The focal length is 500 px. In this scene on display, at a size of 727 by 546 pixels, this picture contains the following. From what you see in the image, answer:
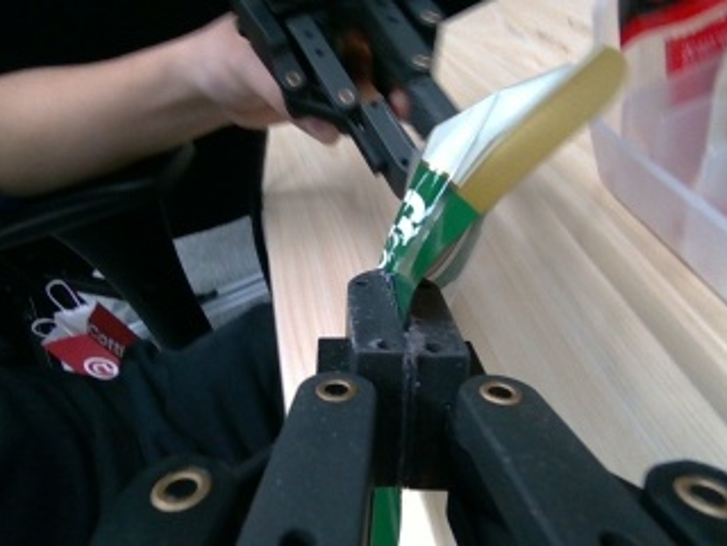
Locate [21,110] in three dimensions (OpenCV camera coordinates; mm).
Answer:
(-242, -115, 336)

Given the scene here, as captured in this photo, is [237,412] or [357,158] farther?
[357,158]

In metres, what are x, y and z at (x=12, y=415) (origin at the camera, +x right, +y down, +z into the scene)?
(-0.200, 0.081, 0.270)

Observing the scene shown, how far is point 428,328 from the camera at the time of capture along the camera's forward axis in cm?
8.5

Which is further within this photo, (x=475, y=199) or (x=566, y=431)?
(x=475, y=199)

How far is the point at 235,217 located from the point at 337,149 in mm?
946

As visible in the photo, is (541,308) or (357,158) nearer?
(541,308)

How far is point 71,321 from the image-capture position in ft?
3.697

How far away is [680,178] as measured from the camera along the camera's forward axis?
212 mm

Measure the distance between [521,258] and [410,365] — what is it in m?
0.197

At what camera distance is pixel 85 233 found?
418mm

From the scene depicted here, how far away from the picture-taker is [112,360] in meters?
1.162

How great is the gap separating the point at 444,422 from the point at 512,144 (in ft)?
0.150

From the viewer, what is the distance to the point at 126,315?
1448mm

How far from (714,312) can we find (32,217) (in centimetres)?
46.0

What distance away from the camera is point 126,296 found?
48.0 cm

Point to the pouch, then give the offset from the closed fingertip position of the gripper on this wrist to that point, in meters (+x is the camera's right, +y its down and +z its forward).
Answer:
[428, 228], offset (0.008, -0.015, -0.022)

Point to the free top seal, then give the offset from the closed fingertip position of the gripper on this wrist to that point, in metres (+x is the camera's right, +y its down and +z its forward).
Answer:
(544,126), offset (0.025, -0.030, -0.032)

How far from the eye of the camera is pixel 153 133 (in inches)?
13.44
